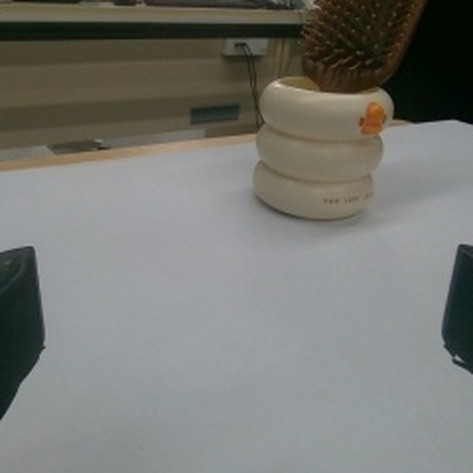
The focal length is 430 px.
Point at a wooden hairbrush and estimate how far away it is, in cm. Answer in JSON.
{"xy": [359, 32], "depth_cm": 31.9}
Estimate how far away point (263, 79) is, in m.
1.66
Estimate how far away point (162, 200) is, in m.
0.37
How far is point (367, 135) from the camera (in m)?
0.30
